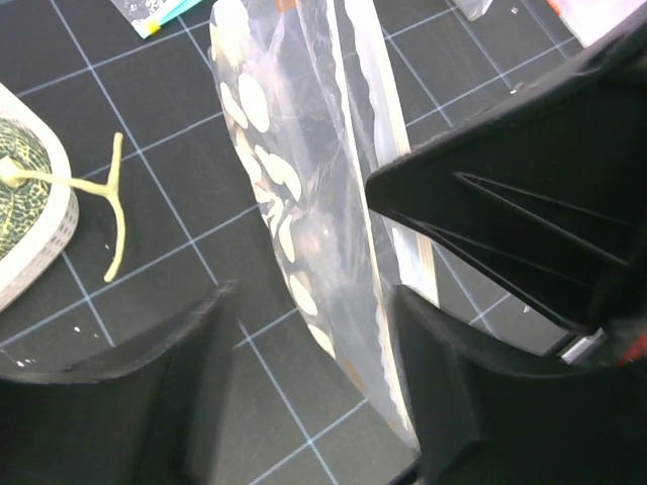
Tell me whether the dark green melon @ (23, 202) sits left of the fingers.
Yep.
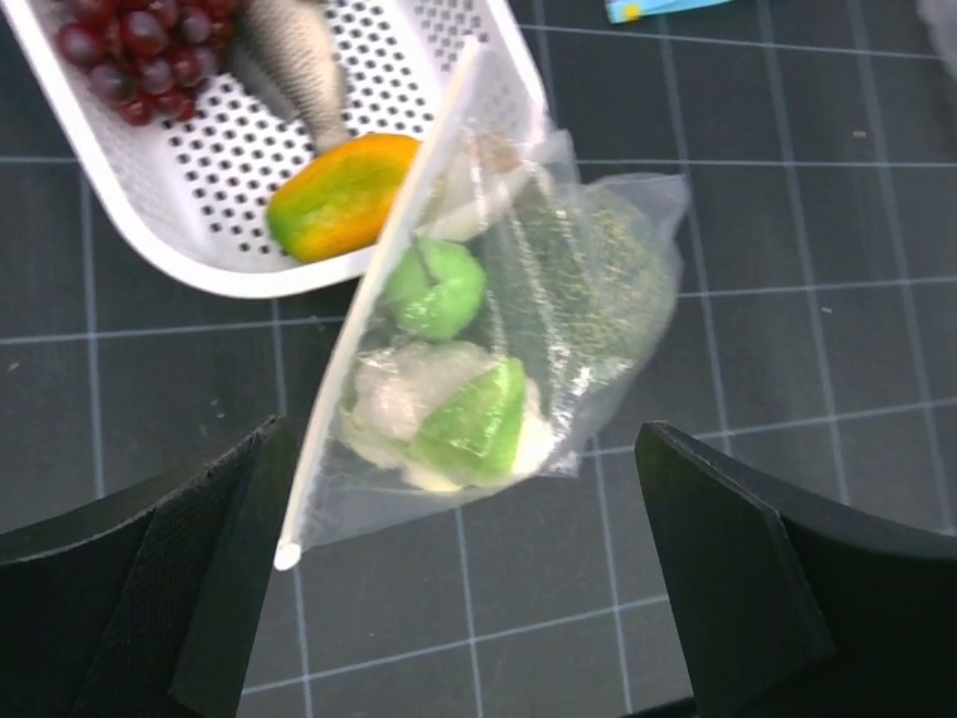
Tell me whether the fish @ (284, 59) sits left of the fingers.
Yep.
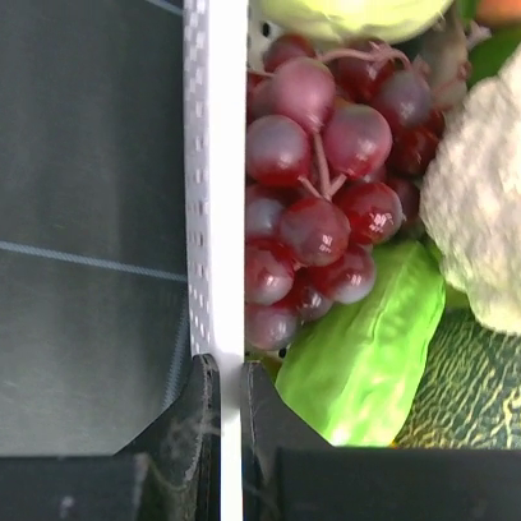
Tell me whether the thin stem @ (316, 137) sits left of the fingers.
Nope.
